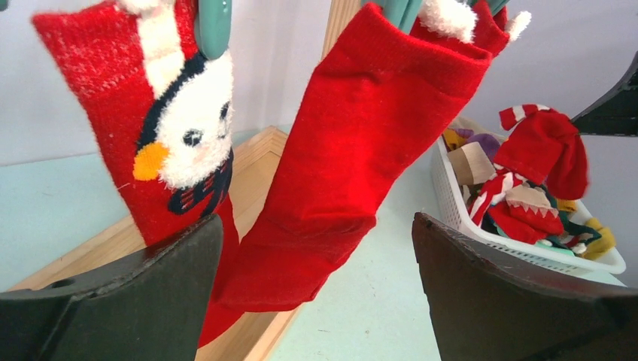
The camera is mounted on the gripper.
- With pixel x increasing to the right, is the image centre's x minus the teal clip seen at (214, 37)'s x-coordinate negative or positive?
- positive
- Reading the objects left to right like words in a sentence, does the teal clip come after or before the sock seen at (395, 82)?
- before
